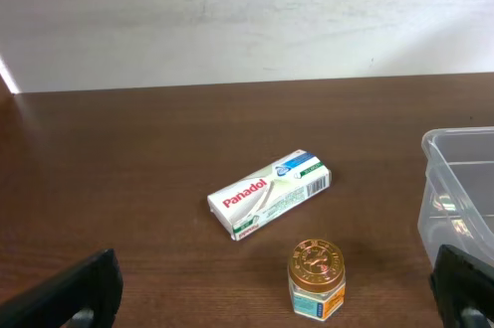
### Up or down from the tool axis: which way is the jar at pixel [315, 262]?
down

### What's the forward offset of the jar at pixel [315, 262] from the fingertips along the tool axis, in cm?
9.6 centimetres

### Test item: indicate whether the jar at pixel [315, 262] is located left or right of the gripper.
right

